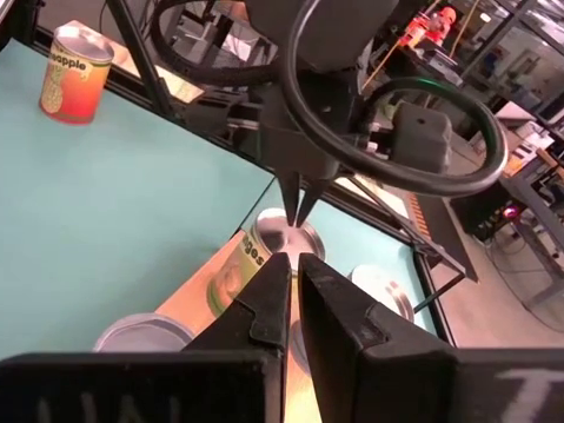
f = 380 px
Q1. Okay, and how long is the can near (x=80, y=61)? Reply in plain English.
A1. 11.5 centimetres end to end.

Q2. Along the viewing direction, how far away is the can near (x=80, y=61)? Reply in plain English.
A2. The can near (x=80, y=61) sits about 43.7 centimetres away.

